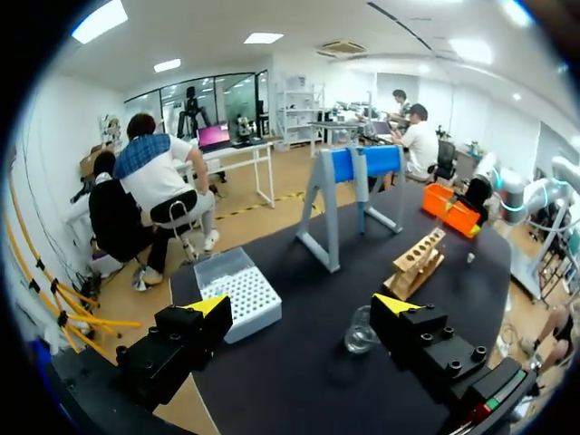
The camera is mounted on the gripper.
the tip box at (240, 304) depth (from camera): 0.310m
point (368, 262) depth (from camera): 0.481m
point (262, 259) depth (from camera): 0.491m
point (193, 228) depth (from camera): 1.832m
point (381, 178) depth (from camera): 0.569m
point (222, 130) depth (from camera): 1.767m
